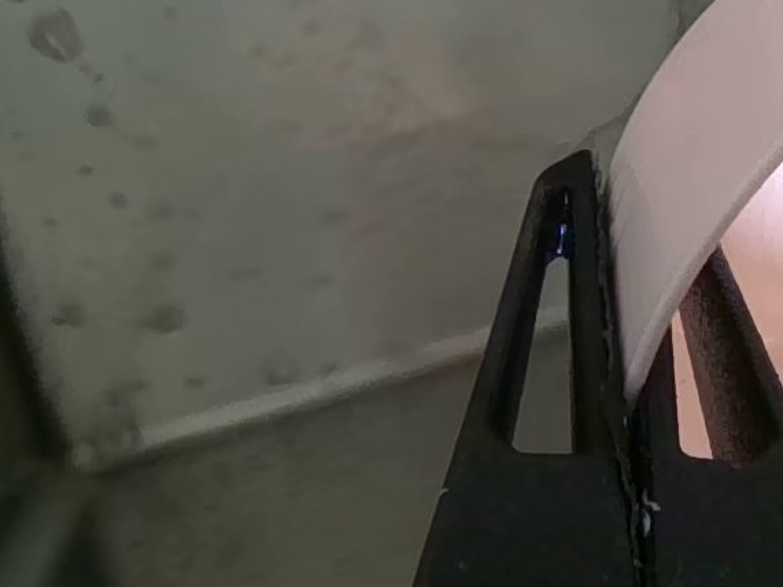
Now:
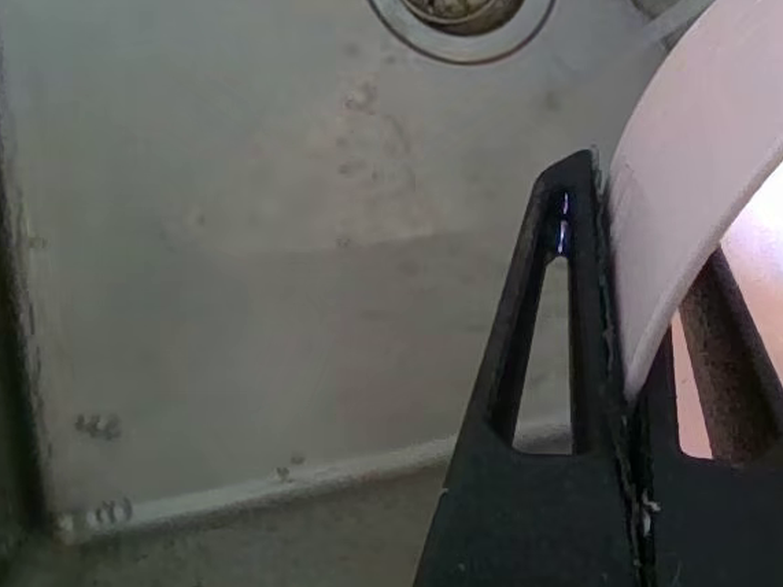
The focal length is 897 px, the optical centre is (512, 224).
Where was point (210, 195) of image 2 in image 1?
[182, 106]
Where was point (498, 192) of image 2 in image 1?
[491, 73]
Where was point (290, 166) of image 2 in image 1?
[263, 67]
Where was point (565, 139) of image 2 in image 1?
[559, 8]
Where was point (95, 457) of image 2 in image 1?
[107, 385]
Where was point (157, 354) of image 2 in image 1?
[149, 276]
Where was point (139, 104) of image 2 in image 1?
[93, 17]
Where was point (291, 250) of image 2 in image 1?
[275, 155]
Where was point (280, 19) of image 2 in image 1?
out of view
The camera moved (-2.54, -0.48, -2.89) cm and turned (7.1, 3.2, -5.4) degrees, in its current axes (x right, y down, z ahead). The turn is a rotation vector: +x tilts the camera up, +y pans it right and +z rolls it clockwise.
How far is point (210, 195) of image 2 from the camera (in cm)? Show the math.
Same point in image 1: (182, 106)
Lens distortion: small
With the camera's turn undone = (182, 106) rotated by (-7.1, -3.2, 5.4) degrees = (135, 183)
Shift in x = 135 - 210 = -75 px
Pixels from centre = 135 - 512 = -377 px
Depth = (focal length * move right - pixels from centre * move ahead) / shift = (897 * (-2.54) - (-377) * (-2.89)) / (-75) = (-2278.38 - 1089.53) / (-75) = -3367.91 / (-75) = 44.9 cm
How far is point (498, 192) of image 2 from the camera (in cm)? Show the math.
Same point in image 1: (491, 73)
Lens distortion: small
With the camera's turn undone = (491, 73) rotated by (-7.1, -3.2, 5.4) degrees = (450, 182)
Shift in x = 450 - 498 = -48 px
Pixels from centre = 450 - 512 = -62 px
Depth = (focal length * move right - pixels from centre * move ahead) / shift = (897 * (-2.54) - (-62) * (-2.89)) / (-48) = (-2278.38 - 179.18) / (-48) = -2457.56 / (-48) = 51.2 cm
